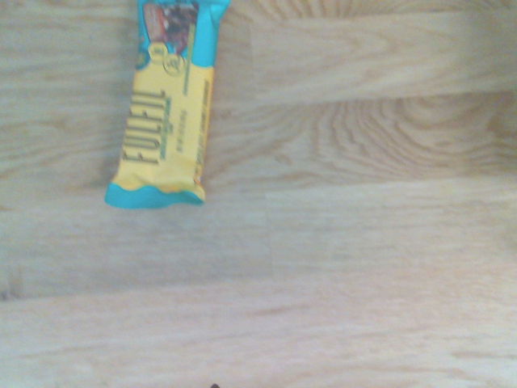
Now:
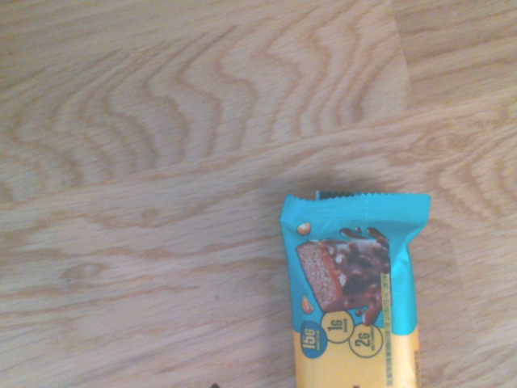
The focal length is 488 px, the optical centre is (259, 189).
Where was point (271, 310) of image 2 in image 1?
[124, 53]
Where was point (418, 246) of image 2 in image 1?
[228, 30]
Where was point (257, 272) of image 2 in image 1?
[119, 27]
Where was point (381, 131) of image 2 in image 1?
out of view
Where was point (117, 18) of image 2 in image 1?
out of view
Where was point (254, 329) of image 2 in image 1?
[112, 63]
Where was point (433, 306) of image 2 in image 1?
[231, 69]
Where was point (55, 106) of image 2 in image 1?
out of view
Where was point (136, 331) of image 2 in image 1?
[33, 50]
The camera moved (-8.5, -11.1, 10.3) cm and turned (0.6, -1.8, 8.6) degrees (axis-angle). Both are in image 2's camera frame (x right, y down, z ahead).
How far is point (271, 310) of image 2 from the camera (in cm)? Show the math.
Match in image 1: (124, 53)
Lens distortion: small
Without the rotation = (124, 53) rotated by (-0.6, 1.8, -8.6) degrees = (122, 80)
Disparity in y = 80 - 310 = -230 px
Pixels from centre = 80 - 189 = -109 px
Depth = (focal length * move down - pixels from centre * move ahead) / disparity = (488 * (-11.1) - (-109) * 10.3) / (-230) = (-5416.8 - (-1122.7)) / (-230) = -4294.1 / (-230) = 18.7 cm
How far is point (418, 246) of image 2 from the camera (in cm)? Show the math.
Match in image 1: (228, 30)
Lens distortion: small
Without the rotation = (228, 30) rotated by (-0.6, 1.8, -8.6) degrees = (220, 41)
Disparity in y = 41 - 246 = -205 px
Pixels from centre = 41 - 189 = -148 px
Depth = (focal length * move down - pixels from centre * move ahead) / disparity = (488 * (-11.1) - (-148) * 10.3) / (-205) = (-5416.8 - (-1524.4)) / (-205) = -3892.4 / (-205) = 19.0 cm
